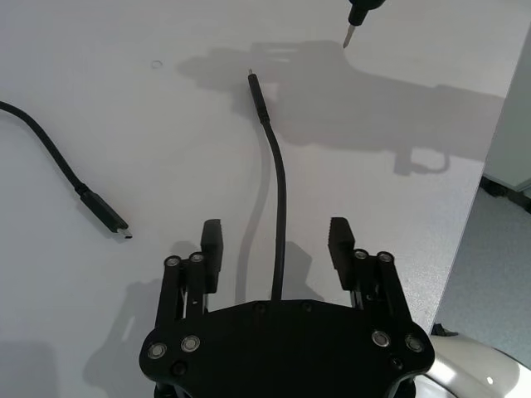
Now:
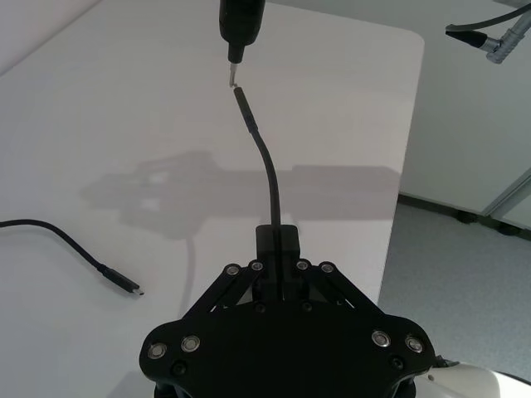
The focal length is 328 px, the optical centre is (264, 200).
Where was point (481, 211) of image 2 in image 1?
[515, 186]
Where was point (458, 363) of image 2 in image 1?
[457, 334]
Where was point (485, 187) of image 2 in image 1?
[530, 161]
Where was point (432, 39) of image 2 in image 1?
out of view
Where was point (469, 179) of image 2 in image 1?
[514, 149]
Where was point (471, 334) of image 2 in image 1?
[472, 307]
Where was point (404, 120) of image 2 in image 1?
[515, 39]
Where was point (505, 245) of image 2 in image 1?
[530, 225]
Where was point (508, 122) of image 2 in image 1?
out of view
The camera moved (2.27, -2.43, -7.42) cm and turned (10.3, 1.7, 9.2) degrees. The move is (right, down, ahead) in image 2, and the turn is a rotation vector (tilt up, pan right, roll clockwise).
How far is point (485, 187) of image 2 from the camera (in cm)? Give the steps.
Same point in image 1: (530, 161)
Lens distortion: small
Without the rotation = (530, 161) rotated by (-10.3, -1.7, -9.2) degrees = (506, 180)
Parallax in x = 506 − 485 = 21 px
Pixels from centre = 506 − 264 = 242 px
Depth = (focal length × move right − pixels from centre × move ahead) / parallax = (328 × 2.27 − 242 × (-7.42)) / 21 = (744.56 − (-1795.64)) / 21 = 2540.2 / 21 = 121.0 cm
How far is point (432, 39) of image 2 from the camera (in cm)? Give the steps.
Same point in image 1: out of view, so can't triangulate
Depth ≈ 84.5 cm
